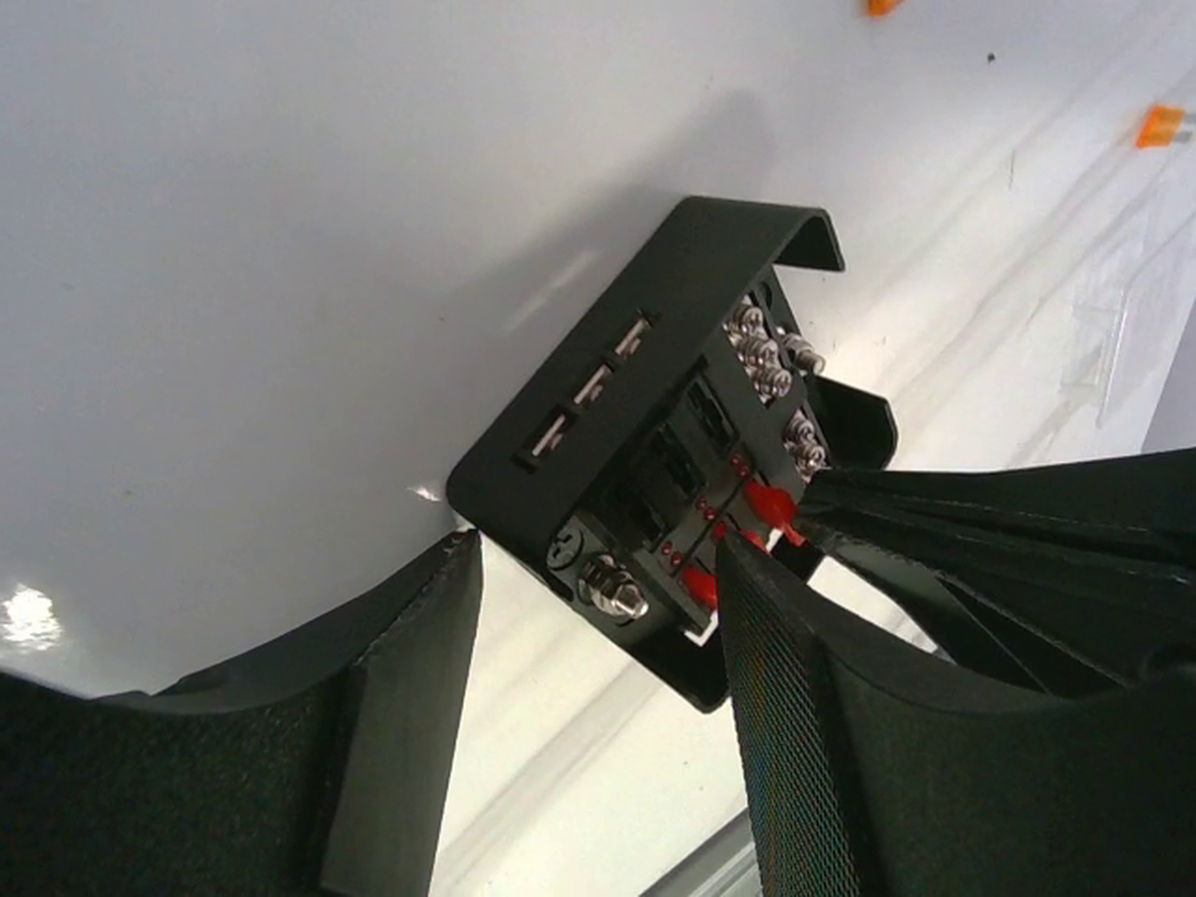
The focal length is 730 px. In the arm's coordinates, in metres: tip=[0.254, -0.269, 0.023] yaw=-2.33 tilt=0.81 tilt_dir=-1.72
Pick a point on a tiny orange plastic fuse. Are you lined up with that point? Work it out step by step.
Tiny orange plastic fuse: pixel (1165, 120)
Where the gripper would land if lowered vertically: (570, 539)
Offset right in the picture ≈ 0.361 m
Offset up in the picture ≈ 0.073 m
Picture right, in the arm's axes = (cos(yaw), sin(yaw)) = (cos(-2.33), sin(-2.33)) = (-0.688, -0.725)
Picture up, in the arm's axes = (-sin(yaw), cos(yaw)) = (0.725, -0.688)
Move = offset right · picture right + offset up · picture up = 0.361 · (-0.688, -0.725) + 0.073 · (0.725, -0.688) = (-0.195, -0.312) m
Goal = tip + move = (0.254, -0.269) + (-0.195, -0.312) = (0.059, -0.581) m
Length of the move = √((-0.195)² + (-0.312)²) = 0.368 m
Lined up (within 0.02 m)? 0.368 ≥ 0.02, so no
